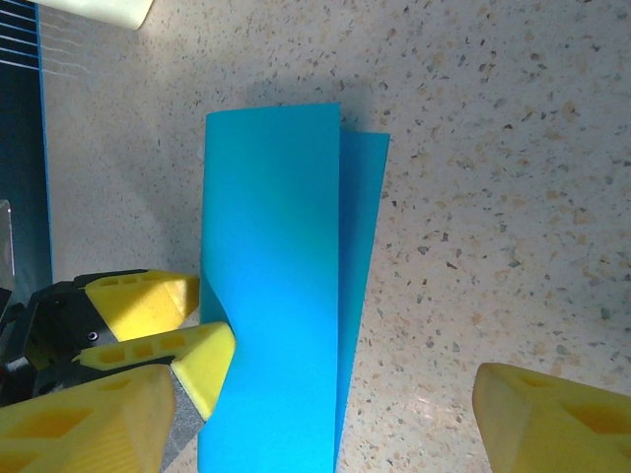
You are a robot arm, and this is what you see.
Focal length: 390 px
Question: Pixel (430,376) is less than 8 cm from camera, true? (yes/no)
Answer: No.

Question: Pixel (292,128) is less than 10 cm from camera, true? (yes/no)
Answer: No.

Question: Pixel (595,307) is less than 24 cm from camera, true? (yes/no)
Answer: Yes.

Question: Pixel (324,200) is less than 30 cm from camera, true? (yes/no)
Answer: Yes.

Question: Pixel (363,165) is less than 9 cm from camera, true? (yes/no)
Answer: No.

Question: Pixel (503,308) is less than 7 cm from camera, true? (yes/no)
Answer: No.

